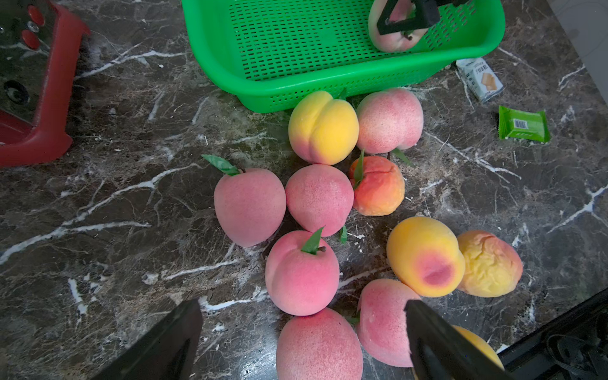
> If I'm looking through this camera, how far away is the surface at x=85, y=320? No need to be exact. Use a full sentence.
In this image, the depth of the surface at x=85, y=320 is roughly 22cm.
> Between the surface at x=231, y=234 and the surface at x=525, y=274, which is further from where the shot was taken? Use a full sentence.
Seen from the camera, of the surface at x=525, y=274 and the surface at x=231, y=234 the further one is the surface at x=525, y=274.
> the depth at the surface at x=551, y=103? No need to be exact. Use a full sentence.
Measured from the camera, the surface at x=551, y=103 is 38cm away.
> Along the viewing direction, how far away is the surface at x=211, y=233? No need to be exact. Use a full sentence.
From the lens, the surface at x=211, y=233 is about 26cm away.
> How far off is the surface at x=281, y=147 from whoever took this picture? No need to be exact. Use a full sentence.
The camera is separated from the surface at x=281, y=147 by 29cm.
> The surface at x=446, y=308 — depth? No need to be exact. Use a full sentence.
The depth of the surface at x=446, y=308 is 28cm.
